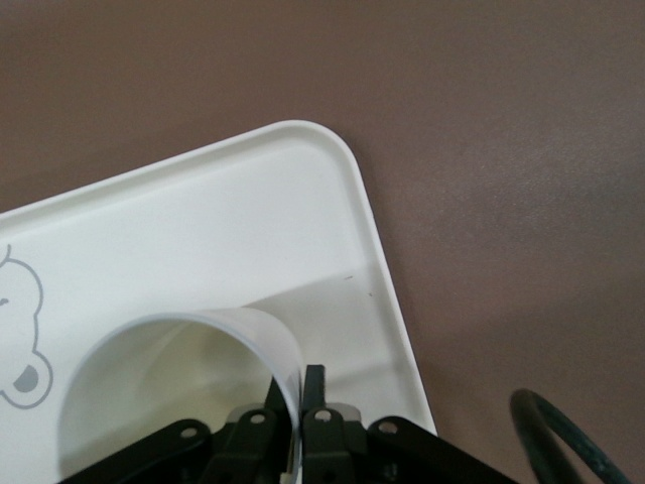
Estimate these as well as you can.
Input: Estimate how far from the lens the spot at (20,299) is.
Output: Somewhere near 213 millimeters.
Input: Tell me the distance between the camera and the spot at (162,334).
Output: Estimated at 172 millimeters.
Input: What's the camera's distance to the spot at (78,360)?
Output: Maybe 209 millimeters.
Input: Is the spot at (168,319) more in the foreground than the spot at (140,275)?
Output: yes
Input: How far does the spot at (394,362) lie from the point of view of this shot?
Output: The spot at (394,362) sits about 191 millimeters away.
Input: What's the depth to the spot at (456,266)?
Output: Estimated at 192 millimeters.
